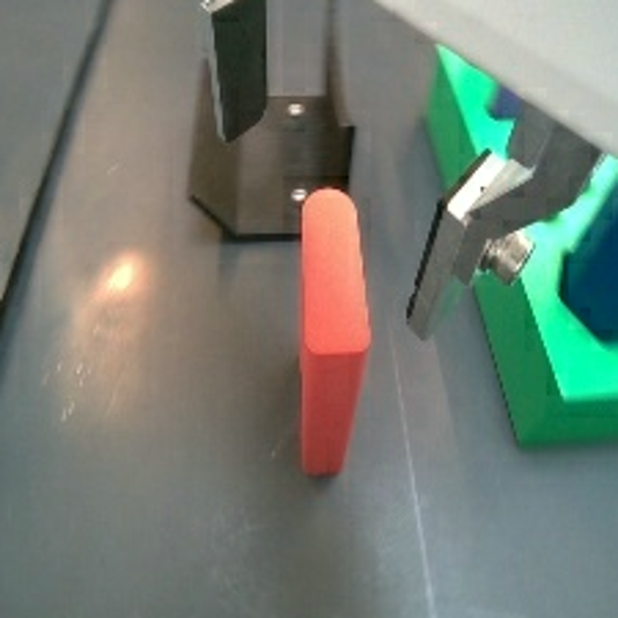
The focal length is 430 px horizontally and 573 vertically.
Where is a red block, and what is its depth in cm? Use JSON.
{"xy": [336, 336], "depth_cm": 15.8}
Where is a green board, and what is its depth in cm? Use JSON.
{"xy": [558, 383], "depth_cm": 20.7}
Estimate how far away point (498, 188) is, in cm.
9.7
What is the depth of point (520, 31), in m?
0.063
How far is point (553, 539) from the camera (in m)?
0.222
